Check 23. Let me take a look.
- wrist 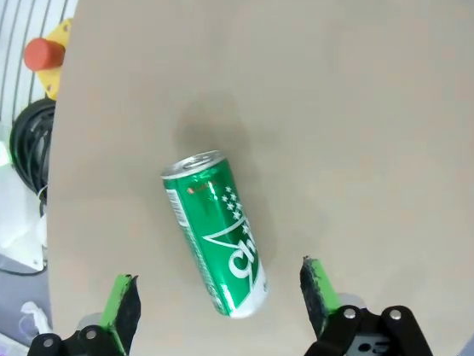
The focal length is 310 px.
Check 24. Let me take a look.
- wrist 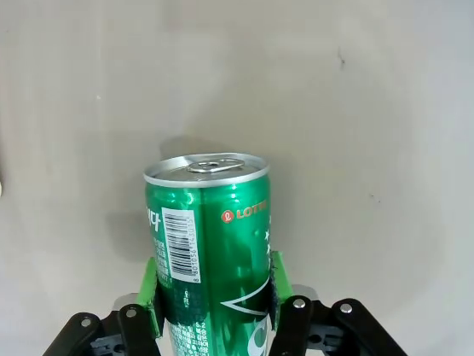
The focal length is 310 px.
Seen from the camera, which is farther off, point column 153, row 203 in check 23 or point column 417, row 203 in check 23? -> Point column 153, row 203 in check 23
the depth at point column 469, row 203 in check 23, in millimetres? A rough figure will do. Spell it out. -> Two hundred twenty-six millimetres
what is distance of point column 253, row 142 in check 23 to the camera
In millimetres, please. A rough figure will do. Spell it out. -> Two hundred fifty millimetres
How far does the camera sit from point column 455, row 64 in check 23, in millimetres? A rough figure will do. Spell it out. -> One hundred ninety-seven millimetres
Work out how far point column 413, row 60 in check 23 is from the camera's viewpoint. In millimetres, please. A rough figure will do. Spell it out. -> Two hundred five millimetres
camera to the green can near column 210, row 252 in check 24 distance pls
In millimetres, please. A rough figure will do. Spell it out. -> One hundred nineteen millimetres
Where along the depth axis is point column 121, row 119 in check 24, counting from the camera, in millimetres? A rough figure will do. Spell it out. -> One hundred forty-six millimetres
